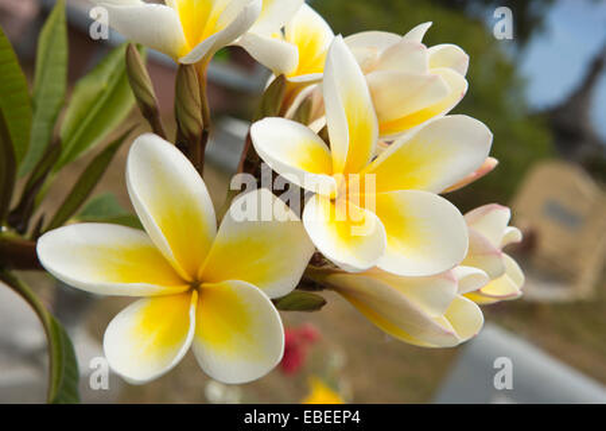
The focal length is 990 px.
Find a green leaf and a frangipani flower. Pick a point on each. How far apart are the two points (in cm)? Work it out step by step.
Green leaf: at (96, 107), depth ~ 39.4 cm
Frangipani flower: at (183, 272), depth ~ 26.1 cm
Difference across the image ~ 7.7 cm
Depth difference = 39.4 - 26.1 = 13.3 cm
Total distance = sqrt(difference across the image**2 + depth difference**2) = sqrt(7.7**2 + 13.3**2) = 15.4 cm
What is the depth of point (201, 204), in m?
0.262
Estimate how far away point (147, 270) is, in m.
0.261
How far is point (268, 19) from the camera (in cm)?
27.9
